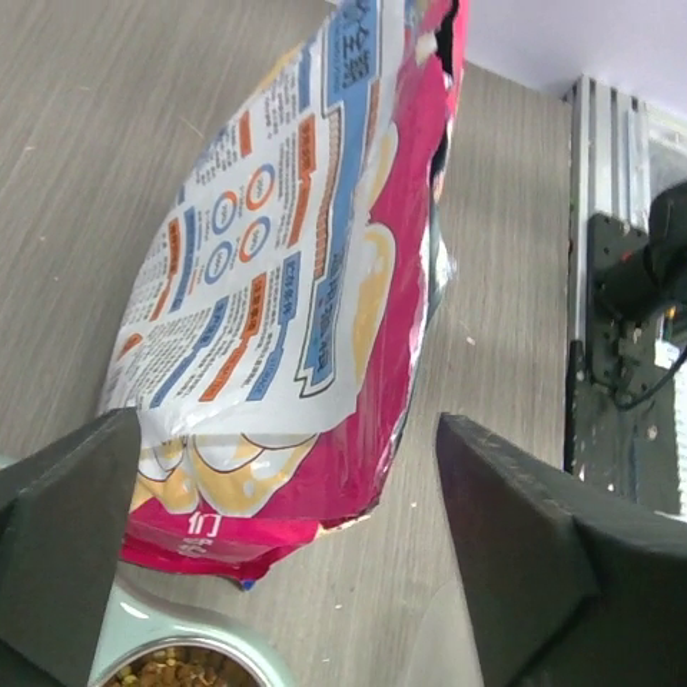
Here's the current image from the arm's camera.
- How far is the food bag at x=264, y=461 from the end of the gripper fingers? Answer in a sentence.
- The fingertips are 6.9cm from the food bag.
